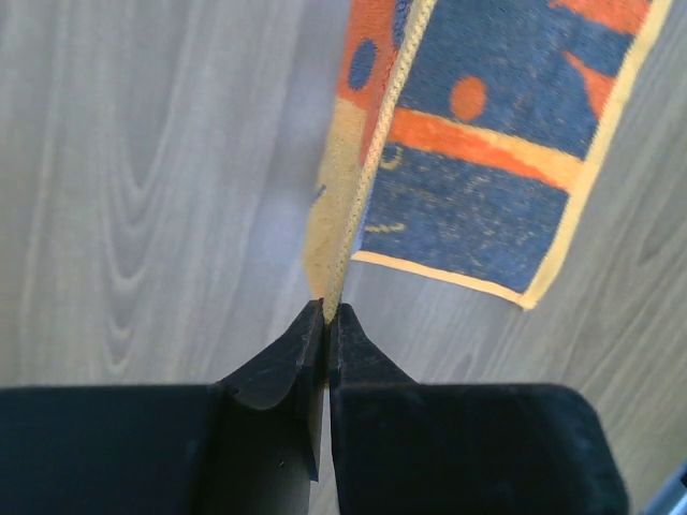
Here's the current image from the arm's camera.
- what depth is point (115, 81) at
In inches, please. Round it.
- 8 in.
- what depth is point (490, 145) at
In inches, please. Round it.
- 8 in.
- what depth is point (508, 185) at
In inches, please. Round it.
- 9 in.
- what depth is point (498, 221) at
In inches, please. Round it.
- 9 in.
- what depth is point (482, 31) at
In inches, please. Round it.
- 8 in.
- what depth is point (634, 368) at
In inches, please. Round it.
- 10 in.
